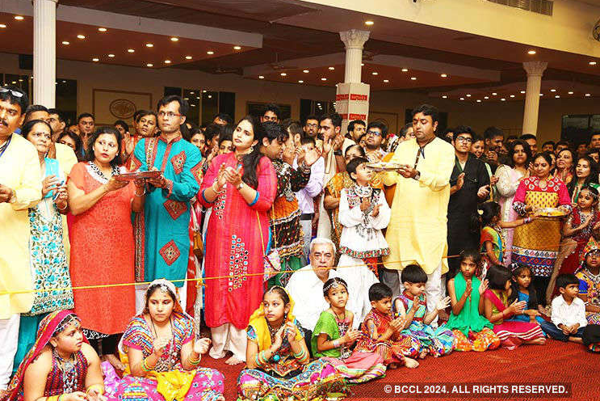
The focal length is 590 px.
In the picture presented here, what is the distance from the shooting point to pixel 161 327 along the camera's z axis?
3.14 m

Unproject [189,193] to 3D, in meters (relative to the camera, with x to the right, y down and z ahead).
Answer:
(-0.69, -0.04, 3.66)

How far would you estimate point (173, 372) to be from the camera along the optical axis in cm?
303

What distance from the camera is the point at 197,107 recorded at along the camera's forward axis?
1649 centimetres

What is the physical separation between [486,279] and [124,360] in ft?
9.09

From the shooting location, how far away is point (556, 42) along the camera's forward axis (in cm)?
1000

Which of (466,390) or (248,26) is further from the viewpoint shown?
(248,26)

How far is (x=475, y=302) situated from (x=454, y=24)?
5540 millimetres

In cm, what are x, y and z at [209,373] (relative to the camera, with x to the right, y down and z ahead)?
(-47, 91, 308)

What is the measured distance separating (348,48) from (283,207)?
18.9 feet

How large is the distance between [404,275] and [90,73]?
1262 centimetres

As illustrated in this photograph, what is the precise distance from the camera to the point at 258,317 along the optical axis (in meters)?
3.36

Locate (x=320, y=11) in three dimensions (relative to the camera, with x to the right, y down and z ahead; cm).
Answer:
(28, -253, 802)

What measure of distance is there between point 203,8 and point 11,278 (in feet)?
21.1

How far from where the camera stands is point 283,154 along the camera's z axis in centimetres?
422

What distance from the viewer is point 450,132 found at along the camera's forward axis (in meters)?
5.84

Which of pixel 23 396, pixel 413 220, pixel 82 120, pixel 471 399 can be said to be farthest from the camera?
pixel 82 120

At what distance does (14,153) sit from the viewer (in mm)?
3001

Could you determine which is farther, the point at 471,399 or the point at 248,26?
the point at 248,26

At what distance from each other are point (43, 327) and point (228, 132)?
2.15m

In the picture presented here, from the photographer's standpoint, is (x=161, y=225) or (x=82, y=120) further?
(x=82, y=120)

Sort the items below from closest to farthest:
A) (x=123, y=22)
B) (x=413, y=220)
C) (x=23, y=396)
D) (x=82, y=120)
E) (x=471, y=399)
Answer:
1. (x=23, y=396)
2. (x=471, y=399)
3. (x=413, y=220)
4. (x=82, y=120)
5. (x=123, y=22)

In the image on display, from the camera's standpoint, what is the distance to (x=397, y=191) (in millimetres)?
4417
